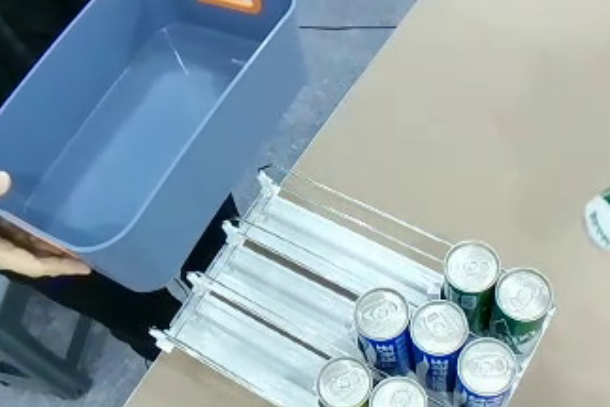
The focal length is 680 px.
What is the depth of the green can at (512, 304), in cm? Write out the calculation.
Real size ≈ 4.7 cm
Endpoints: (495, 296), (543, 319)
Size in the image = sqrt((543 - 495)^2 + (319 - 296)^2) = 53 px
Distance from the camera = focal length * real size / size in the image = 680 * 4.7 / 53 = 60.3 cm
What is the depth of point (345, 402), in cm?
59.5
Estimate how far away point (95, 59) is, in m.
0.593
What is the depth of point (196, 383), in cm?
75.8
